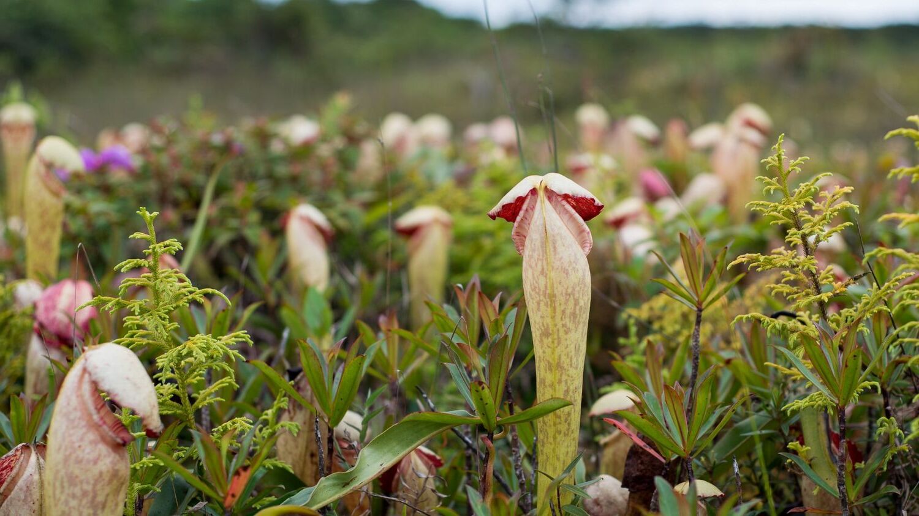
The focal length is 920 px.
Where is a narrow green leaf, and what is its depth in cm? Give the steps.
Position in the image: (386, 453)
Edge pixels: (305, 504), (463, 411)
Size in the image = √((463 − 305)² + (504 − 411)²) = 183 px
True size ≈ 8.5 cm
Distance = focal length × true size / size in the image = 920 × 8.5 / 183 = 42.7 cm
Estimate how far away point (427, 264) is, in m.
0.833
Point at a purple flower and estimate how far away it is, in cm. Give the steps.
Position in the image: (108, 159)
Edge pixels: (80, 155), (132, 159)
Size in the image = √((132 − 80)² + (159 − 155)²) = 52 px
True size ≈ 5.6 cm
Distance = focal length × true size / size in the image = 920 × 5.6 / 52 = 99.1 cm
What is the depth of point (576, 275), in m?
0.432
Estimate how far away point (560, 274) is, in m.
0.430
